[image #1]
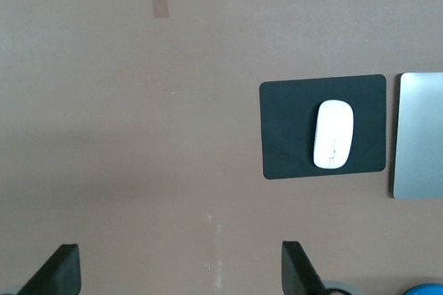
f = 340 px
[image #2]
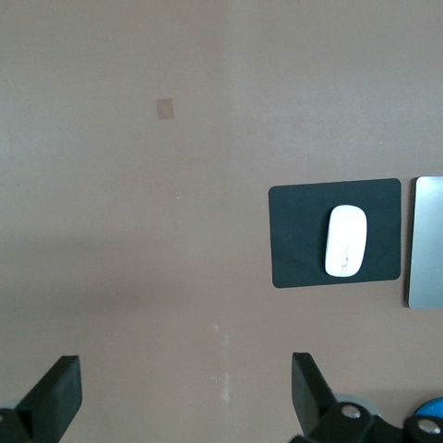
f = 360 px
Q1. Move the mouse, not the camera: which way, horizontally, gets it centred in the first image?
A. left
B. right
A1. A

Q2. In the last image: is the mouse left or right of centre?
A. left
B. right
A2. B

